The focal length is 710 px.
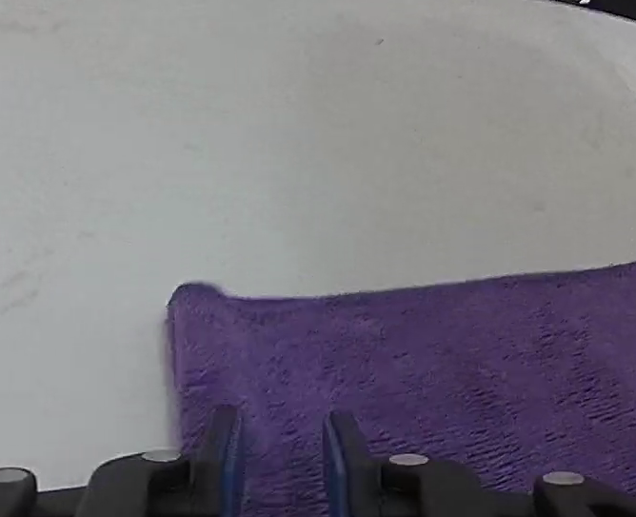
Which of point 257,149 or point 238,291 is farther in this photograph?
point 257,149

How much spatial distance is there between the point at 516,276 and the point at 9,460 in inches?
7.64

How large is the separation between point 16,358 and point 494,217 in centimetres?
20.0

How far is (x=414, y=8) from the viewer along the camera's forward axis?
0.431m

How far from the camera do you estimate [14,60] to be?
0.300 meters

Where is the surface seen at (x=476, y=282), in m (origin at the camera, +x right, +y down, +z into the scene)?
(0.060, 0.009, 0.265)

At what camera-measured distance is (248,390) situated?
20.3 cm

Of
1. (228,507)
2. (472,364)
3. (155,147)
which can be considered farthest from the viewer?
(155,147)

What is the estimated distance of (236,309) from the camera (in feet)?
0.743

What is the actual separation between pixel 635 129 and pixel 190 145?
0.887 feet

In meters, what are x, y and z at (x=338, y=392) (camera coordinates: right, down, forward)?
(0.006, 0.040, 0.210)

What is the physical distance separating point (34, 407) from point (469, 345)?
141mm

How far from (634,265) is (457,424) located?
13.9cm

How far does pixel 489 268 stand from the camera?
0.899 feet

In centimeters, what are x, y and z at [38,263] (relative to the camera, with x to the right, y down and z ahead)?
(-9.3, 0.2, 22.3)

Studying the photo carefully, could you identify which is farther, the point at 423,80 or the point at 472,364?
the point at 423,80

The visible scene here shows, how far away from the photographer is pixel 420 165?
1.022 feet

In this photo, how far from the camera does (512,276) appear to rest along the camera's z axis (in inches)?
10.66

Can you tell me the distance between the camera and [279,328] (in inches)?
8.82

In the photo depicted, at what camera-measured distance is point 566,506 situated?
0.294ft

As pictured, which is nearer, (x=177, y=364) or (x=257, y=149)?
(x=177, y=364)

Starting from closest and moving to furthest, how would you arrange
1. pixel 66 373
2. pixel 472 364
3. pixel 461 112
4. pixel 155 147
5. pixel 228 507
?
pixel 228 507 < pixel 66 373 < pixel 472 364 < pixel 155 147 < pixel 461 112

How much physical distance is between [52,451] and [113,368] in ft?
0.109
